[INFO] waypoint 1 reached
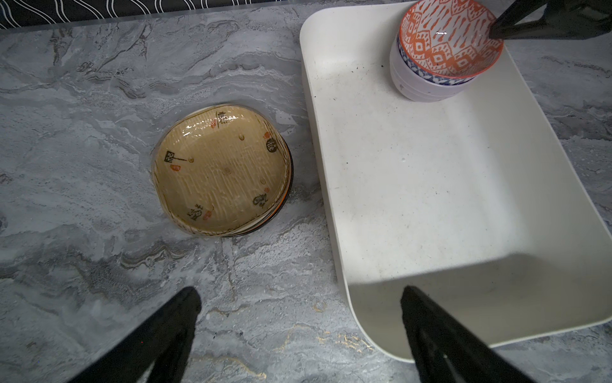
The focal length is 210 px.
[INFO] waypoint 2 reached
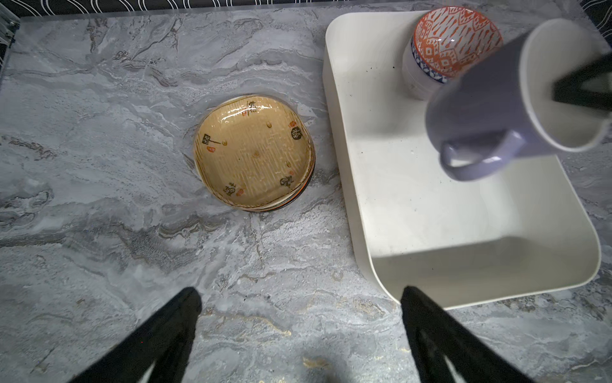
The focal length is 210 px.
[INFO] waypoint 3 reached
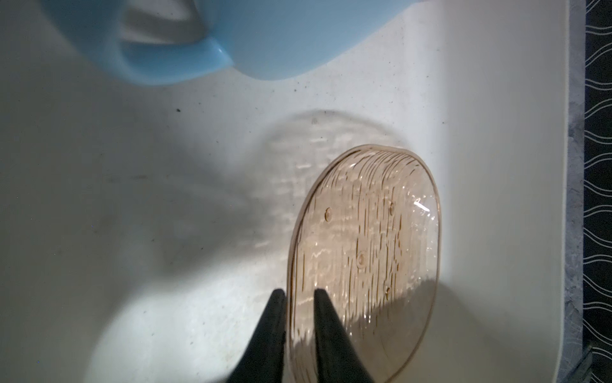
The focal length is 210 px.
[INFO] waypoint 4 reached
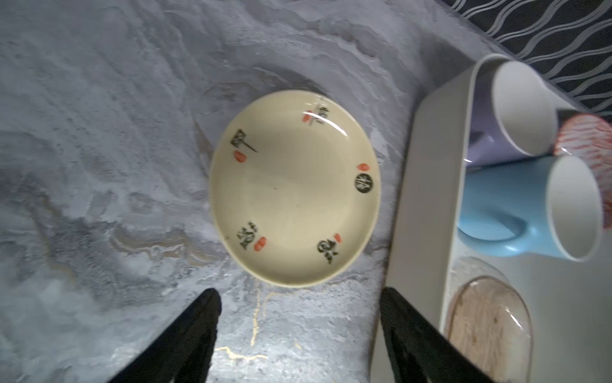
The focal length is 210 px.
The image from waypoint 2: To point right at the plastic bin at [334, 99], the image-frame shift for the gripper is up.
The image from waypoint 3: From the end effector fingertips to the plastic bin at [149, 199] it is 9 cm.
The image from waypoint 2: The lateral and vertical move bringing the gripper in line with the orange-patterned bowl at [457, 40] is 25 cm right and 12 cm up.
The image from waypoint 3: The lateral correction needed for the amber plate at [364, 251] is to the right.
